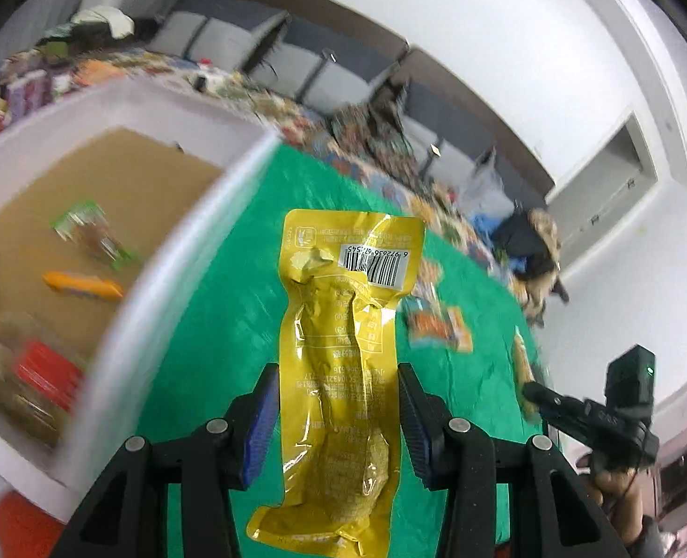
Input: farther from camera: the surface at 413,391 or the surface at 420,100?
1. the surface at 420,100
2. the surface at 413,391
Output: 1.
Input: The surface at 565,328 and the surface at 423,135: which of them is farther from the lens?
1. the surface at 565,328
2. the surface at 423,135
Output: 1.
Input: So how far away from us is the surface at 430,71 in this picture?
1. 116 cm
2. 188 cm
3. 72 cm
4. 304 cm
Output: 1.
